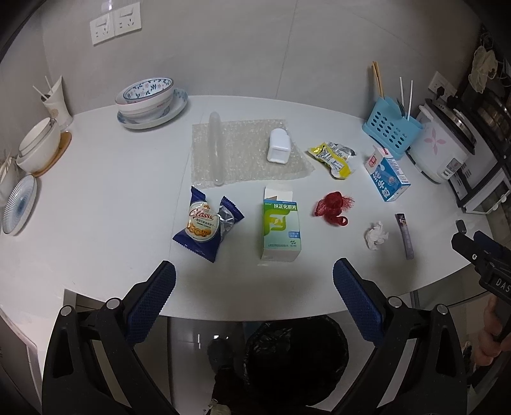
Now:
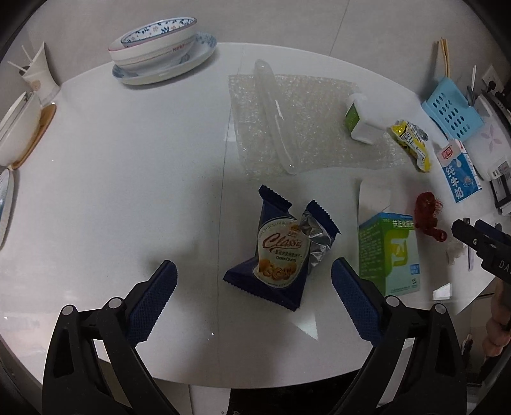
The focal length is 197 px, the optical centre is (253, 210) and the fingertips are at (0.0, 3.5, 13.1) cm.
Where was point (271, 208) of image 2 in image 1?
[195, 197]
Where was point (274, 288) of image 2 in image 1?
[196, 241]
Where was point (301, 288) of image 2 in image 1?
[216, 248]
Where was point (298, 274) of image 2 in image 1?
[212, 236]
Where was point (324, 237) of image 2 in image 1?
[233, 219]
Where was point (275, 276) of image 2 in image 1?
[196, 233]
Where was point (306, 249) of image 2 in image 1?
[217, 222]
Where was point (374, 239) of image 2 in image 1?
[263, 217]
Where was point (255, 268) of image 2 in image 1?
[186, 228]
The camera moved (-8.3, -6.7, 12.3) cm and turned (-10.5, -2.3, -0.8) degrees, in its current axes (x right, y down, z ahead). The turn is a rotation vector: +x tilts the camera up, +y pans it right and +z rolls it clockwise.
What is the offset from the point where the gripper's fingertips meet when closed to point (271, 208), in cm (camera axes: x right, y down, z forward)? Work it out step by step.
Same point in image 1: (195, 197)
Lens distortion: small
Corrected for the turn = (195, 197) rotated by (10.5, 2.3, 0.8) degrees = (202, 159)
Parallax in x = 202 - 271 = -69 px
Pixels from centre = 202 - 253 = -51 px
Depth = (focal length * move right - pixels from centre * move ahead) / parallax = (197 * (-8.3) - (-51) * 12.3) / (-69) = (-1635.1 - (-627.3)) / (-69) = -1007.8 / (-69) = 14.6 cm
Right of the camera = (x - centre x) * depth / focal length = (271 - 253) * 14.6 / 197 = 1.3 cm
Down from the camera = (y - centre y) * depth / focal length = (208 - 210) * 14.6 / 197 = -0.1 cm
Offset = (right, down, depth) - fingertips = (1.3, -0.1, 14.6) - (0.0, 3.5, 13.1) = (1.3, -3.6, 1.5) cm
Between the fingers? no
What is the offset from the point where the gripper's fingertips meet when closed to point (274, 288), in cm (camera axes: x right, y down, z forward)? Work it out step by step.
Same point in image 1: (196, 241)
Lens distortion: small
Corrected for the turn = (196, 241) rotated by (10.5, 2.3, 0.8) degrees = (205, 204)
Parallax in y = 204 - 288 = -84 px
Pixels from centre = 204 - 210 = -6 px
Depth = (focal length * move down - pixels from centre * move ahead) / parallax = (197 * (-6.7) - (-6) * 12.3) / (-84) = (-1319.9 - (-73.8)) / (-84) = -1246.1 / (-84) = 14.8 cm
Right of the camera: about 1.7 cm
Down from the camera: about 6.3 cm
Offset = (right, down, depth) - fingertips = (1.7, 6.3, 14.8) - (0.0, 3.5, 13.1) = (1.7, 2.8, 1.7) cm
Between the fingers? no
